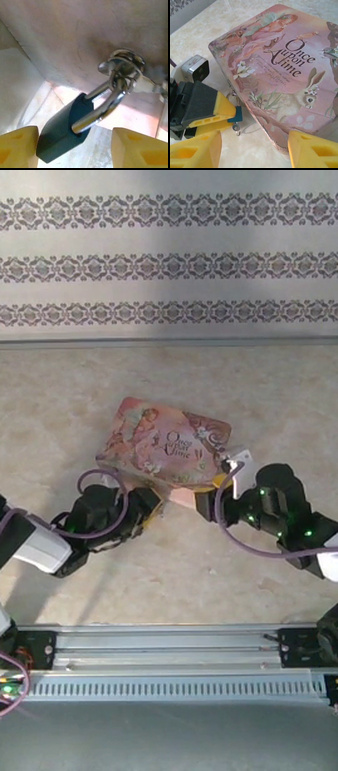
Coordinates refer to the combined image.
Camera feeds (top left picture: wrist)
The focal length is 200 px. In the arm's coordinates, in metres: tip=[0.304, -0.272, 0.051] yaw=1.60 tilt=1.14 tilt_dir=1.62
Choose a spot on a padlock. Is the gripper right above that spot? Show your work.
Padlock: at (58, 132)
Going straight down, the gripper lands at: (13, 115)
Offset right in the picture: about -0.011 m, ignoring height (the point only appears right of the landing spot because of the viewpoint)
Offset up in the picture: about 0.011 m, ignoring height (the point only appears below the landing spot because of the viewpoint)
Picture right, in the arm's axes = (cos(yaw), sin(yaw)) = (cos(1.60), sin(1.60)) = (-0.029, 1.000)
Picture up, in the arm's axes = (-sin(yaw), cos(yaw)) = (-1.000, -0.029)
Move = offset right * picture right + offset up * picture up = -0.011 * (-0.029, 1.000) + 0.011 * (-1.000, -0.029) = (-0.011, -0.011) m
New position = tip + move = (0.304, -0.272) + (-0.011, -0.011) = (0.293, -0.283) m
Length of the move = sqrt((-0.011)^2 + (-0.011)^2) = 0.016 m
Lined up (within 0.02 m)? 0.016 < 0.02, so yes
